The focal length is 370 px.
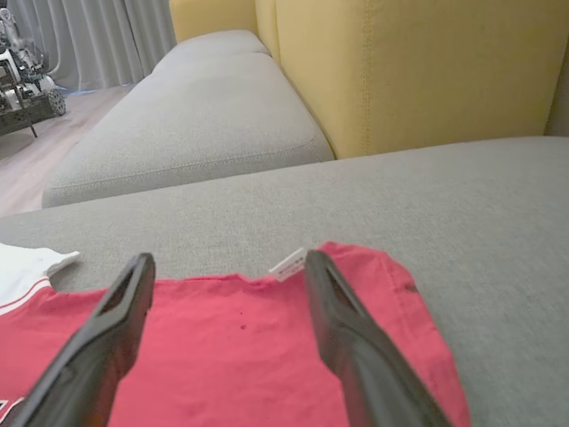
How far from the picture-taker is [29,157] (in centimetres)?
180.7

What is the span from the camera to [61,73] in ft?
10.11

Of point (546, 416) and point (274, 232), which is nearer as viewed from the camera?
point (546, 416)

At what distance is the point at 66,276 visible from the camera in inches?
12.28

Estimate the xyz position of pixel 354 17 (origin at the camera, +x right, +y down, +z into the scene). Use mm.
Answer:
(97, -273, 531)

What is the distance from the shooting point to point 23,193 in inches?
55.69

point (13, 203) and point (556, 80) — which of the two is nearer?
point (556, 80)

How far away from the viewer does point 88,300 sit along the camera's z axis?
0.27m

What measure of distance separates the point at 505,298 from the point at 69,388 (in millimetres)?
262

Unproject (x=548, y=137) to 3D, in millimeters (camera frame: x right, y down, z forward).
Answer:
(314, -92, 494)

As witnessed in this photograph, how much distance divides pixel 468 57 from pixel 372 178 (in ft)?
0.88

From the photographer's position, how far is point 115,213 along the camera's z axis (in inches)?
16.12

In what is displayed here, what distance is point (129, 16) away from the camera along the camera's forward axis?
2.97 meters

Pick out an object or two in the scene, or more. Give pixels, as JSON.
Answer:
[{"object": "small white tag", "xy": [288, 264]}]

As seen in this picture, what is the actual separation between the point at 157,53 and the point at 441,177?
10.882ft

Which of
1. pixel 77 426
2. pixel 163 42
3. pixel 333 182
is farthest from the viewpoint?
pixel 163 42

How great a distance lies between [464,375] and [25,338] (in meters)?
0.29

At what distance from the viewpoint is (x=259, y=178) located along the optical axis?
17.46 inches
